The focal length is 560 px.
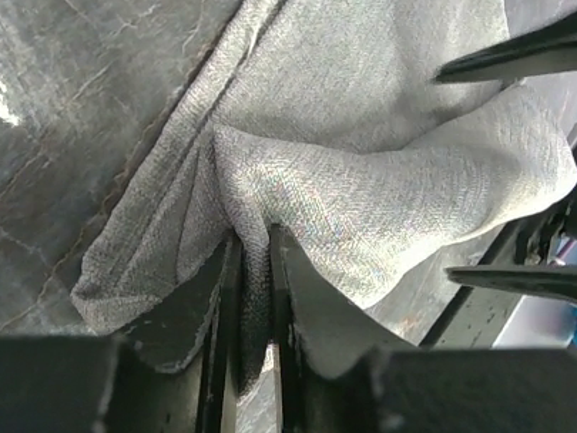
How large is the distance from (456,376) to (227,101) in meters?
0.125

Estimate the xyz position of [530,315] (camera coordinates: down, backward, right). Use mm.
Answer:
(101, -592, 248)

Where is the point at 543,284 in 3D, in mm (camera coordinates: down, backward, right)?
(22, -191, 84)

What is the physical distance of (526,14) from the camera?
31.1 centimetres

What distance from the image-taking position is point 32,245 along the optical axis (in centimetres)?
11.9

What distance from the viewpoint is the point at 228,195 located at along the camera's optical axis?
0.478ft

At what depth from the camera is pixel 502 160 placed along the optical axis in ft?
0.781

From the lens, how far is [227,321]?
109mm

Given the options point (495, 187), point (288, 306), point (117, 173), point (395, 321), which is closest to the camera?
point (288, 306)

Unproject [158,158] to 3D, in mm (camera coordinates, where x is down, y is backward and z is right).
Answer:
(-14, -138, -32)

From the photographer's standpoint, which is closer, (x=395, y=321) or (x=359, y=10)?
(x=359, y=10)

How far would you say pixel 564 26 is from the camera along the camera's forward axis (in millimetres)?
178

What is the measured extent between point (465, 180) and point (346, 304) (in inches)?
5.03

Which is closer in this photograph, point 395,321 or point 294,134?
point 294,134

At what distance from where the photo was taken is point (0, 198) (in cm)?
10.9

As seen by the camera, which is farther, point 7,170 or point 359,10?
point 359,10

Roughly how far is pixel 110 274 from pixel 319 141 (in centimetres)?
8.5

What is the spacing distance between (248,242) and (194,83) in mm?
42

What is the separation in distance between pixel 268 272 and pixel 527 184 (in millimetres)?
159

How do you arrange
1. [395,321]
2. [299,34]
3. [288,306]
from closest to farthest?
[288,306] < [299,34] < [395,321]

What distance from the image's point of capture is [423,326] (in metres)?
0.354

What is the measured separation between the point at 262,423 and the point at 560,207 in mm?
372

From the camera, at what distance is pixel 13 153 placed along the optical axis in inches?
4.24
